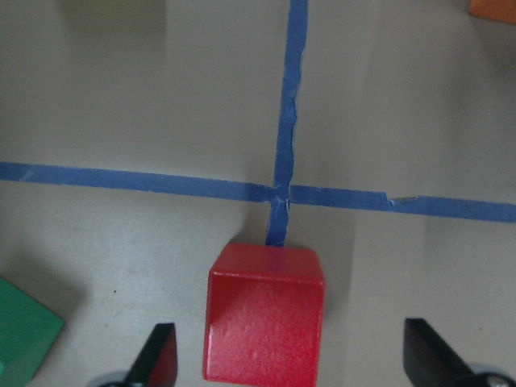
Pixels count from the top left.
Query: Is the green cube at [29, 326] closer to the left or right edge of the photo? Format: JSON
Result: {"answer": "left"}
Query: In the picture, if the red block at [266, 290] slid a little to the right, would the sideways gap between the red block at [266, 290] and the green cube at [29, 326] widen? Format: JSON
Result: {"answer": "yes"}
